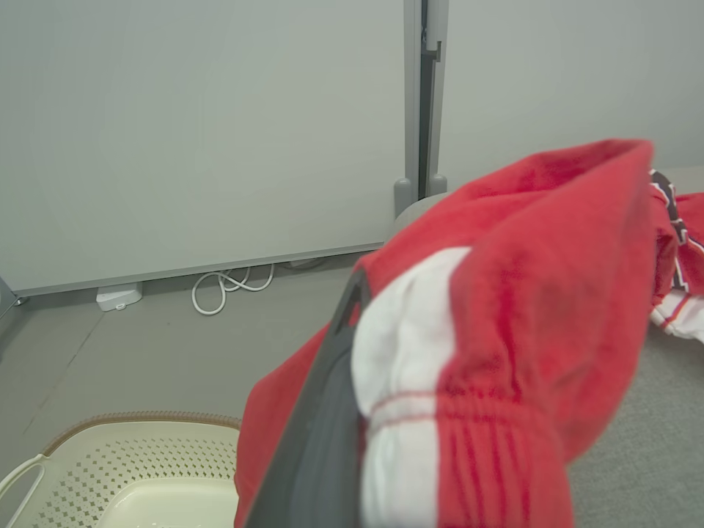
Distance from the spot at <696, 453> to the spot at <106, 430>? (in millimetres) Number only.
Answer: 607
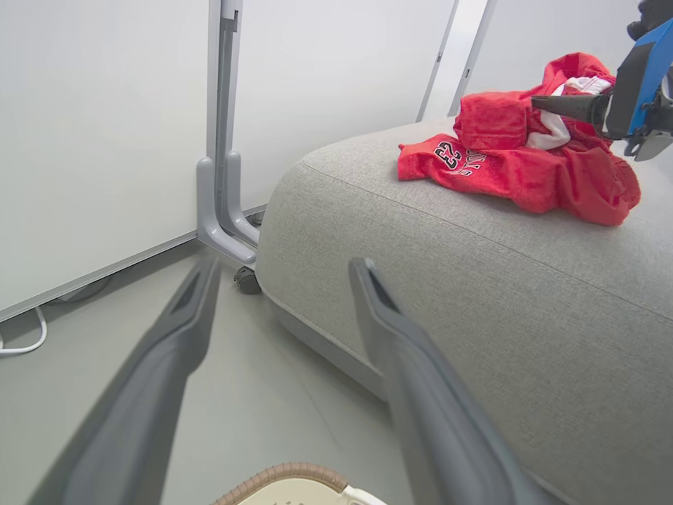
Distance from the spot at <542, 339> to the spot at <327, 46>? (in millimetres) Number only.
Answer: 773
